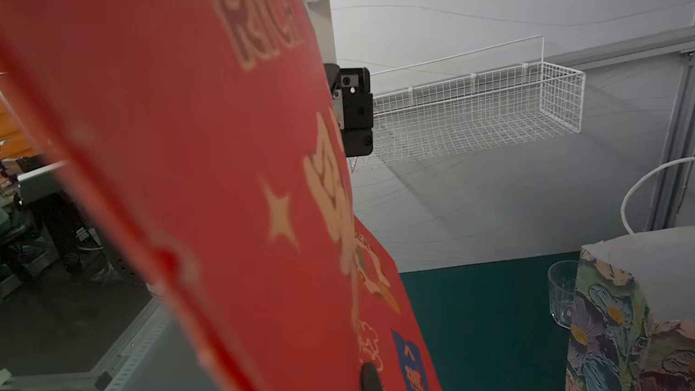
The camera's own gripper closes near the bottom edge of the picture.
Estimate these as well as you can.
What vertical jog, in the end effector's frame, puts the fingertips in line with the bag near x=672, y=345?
13.4 cm down.
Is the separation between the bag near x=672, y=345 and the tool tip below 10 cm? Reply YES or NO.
NO.
